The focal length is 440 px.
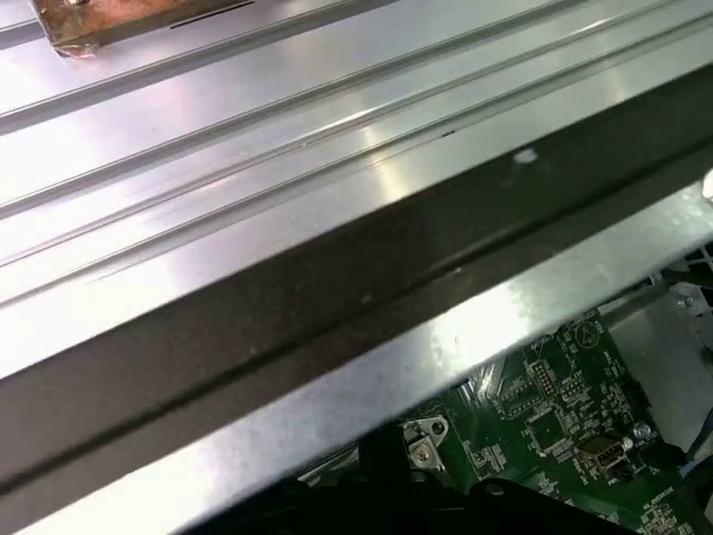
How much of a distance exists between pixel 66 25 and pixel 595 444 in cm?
30.5

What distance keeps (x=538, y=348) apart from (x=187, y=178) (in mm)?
180

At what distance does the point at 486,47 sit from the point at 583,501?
0.231 meters

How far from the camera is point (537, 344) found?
204 millimetres

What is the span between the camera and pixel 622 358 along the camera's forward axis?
0.209 m

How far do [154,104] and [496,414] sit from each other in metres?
0.215

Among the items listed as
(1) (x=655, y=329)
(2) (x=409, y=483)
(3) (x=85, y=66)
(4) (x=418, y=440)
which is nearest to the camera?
(2) (x=409, y=483)

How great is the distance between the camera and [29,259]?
188 mm

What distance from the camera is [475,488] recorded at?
10.7 centimetres

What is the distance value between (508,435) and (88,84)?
0.827ft

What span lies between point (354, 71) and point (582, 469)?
22.1 centimetres

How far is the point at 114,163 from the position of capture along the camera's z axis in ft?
0.657

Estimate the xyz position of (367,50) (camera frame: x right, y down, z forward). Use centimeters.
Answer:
(0.7, -11.6, 23.1)

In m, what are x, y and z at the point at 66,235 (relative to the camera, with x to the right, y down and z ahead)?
(-0.126, -0.016, 0.192)

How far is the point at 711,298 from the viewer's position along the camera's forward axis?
225 mm

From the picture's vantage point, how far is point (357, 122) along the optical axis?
22.2 cm

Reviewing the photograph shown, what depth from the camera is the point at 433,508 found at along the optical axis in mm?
98

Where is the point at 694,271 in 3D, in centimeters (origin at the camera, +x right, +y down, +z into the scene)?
(17.5, 0.0, 22.5)

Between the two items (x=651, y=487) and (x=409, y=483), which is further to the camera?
(x=651, y=487)

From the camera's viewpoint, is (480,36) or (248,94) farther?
(480,36)

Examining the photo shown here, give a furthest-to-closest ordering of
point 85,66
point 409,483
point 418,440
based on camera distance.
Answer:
point 85,66 → point 418,440 → point 409,483

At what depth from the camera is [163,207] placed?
0.657 feet

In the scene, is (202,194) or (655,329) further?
(655,329)
